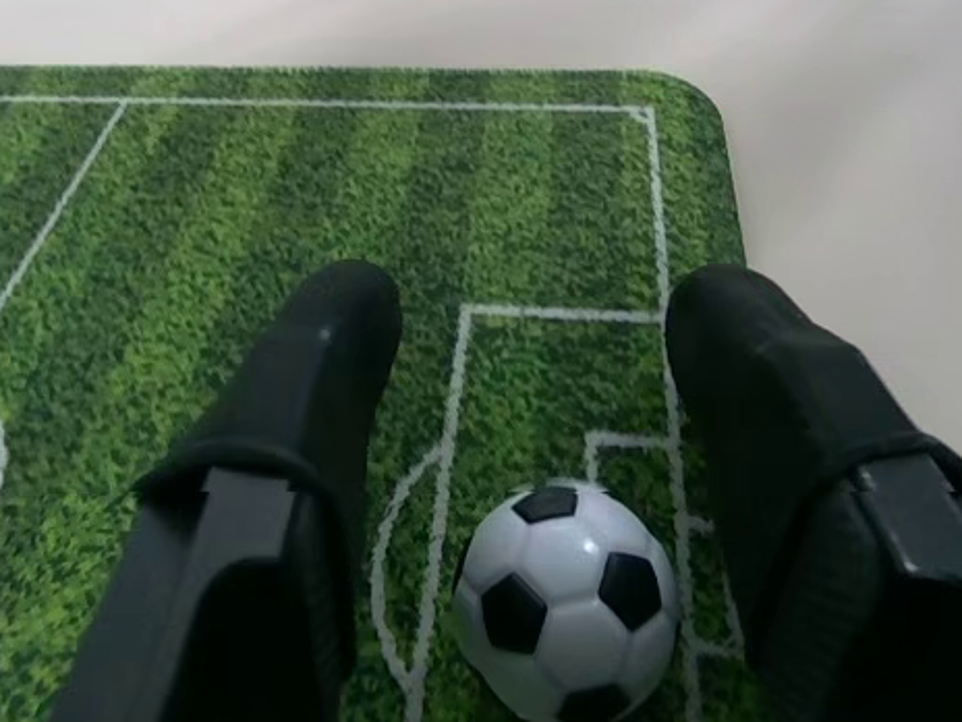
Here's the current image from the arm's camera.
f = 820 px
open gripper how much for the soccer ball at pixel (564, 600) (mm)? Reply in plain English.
The soccer ball at pixel (564, 600) measures 24 mm across.
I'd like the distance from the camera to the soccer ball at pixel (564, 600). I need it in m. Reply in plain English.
The distance between the lens and the soccer ball at pixel (564, 600) is 0.079 m.
